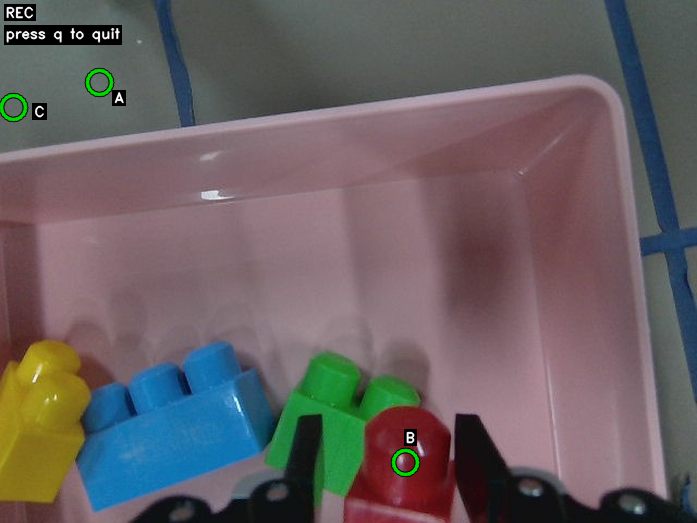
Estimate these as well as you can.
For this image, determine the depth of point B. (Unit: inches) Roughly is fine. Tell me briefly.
Approximately 6 inches.
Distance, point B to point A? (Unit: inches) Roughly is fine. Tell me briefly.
About 11 inches.
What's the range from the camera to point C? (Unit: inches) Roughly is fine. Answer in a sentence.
I'd say 12 inches.
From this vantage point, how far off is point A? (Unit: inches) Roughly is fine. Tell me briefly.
Estimated at 12 inches.
